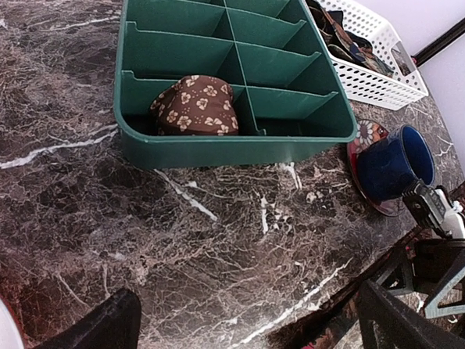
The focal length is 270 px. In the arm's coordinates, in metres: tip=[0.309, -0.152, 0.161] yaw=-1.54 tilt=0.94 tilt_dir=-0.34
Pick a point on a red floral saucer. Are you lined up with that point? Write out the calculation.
Red floral saucer: pixel (372, 131)
Spot straight below the gripper: (174, 288)
Gap right in the image ≈ 0.295 m
Gap up in the image ≈ 0.222 m
Image right, in the arm's axes = (cos(yaw), sin(yaw)) = (cos(-1.54), sin(-1.54)) = (0.031, -1.000)
Image up, in the arm's axes = (-sin(yaw), cos(yaw)) = (1.000, 0.031)
Move = gap right · image right + gap up · image up = 0.295 · (0.031, -1.000) + 0.222 · (1.000, 0.031) = (0.231, -0.288) m
New position = tip + move = (0.309, -0.152) + (0.231, -0.288) = (0.540, -0.440) m
Distance to move = √(0.231² + (-0.288)²) = 0.369 m
Lined up (within 0.02 m)? 0.369 ≥ 0.02, so no
